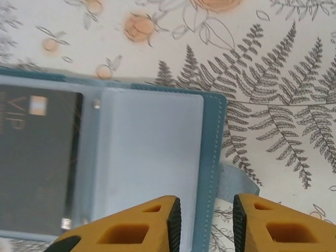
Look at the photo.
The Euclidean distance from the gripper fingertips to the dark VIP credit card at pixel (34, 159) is 11.9cm.
